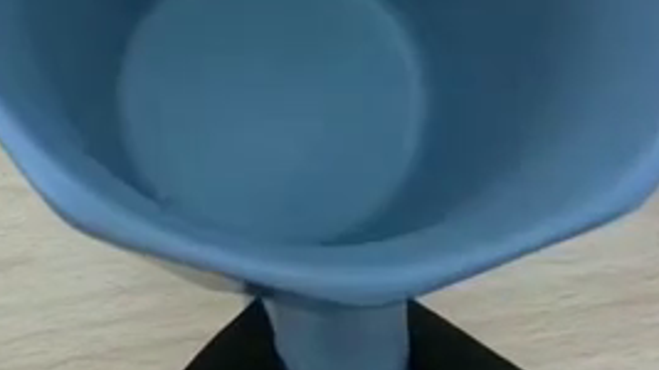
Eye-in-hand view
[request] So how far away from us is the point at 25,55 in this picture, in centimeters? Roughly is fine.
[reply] The point at 25,55 sits about 10cm away.
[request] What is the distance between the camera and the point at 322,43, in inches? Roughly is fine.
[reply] The point at 322,43 sits about 6in away.
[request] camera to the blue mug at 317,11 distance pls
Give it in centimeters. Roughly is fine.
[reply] It's about 14cm away.
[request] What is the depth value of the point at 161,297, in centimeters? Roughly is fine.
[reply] Looks like 22cm.
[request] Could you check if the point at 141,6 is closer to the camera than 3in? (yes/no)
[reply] No.
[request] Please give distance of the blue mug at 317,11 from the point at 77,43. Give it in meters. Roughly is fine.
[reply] I'd say 0.04m.
